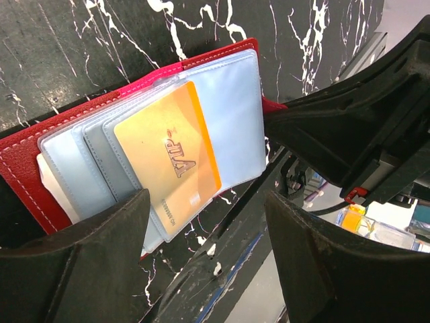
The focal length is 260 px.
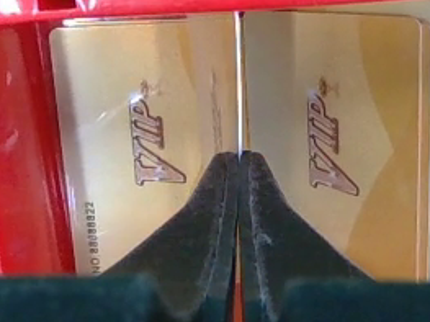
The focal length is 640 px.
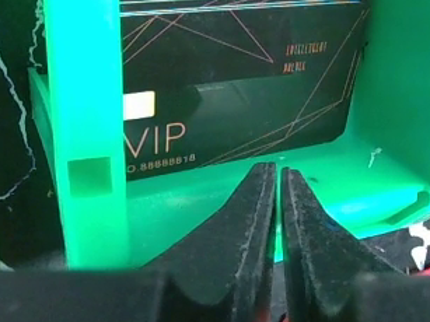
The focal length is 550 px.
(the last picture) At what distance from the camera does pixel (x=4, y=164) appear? Roughly 16.2 cm.
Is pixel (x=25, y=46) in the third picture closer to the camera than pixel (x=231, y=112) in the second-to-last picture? Yes.
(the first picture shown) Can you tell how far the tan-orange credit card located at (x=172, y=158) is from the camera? Roughly 15.4 cm.
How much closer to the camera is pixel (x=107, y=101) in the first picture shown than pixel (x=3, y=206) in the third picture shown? 3.9 cm.
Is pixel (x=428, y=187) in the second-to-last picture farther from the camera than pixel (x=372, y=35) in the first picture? No.
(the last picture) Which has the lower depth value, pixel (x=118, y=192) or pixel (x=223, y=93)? Pixel (x=118, y=192).
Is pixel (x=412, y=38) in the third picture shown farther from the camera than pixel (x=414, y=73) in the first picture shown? Yes.
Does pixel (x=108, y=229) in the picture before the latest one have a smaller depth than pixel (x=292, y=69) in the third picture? No.
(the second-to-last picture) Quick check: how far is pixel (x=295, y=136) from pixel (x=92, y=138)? Roughly 6.2 cm.
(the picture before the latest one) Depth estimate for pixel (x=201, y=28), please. Roughly 18.3 cm.
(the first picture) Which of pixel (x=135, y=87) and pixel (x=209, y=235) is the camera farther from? Pixel (x=209, y=235).
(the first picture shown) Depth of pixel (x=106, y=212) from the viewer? Roughly 10.4 cm.
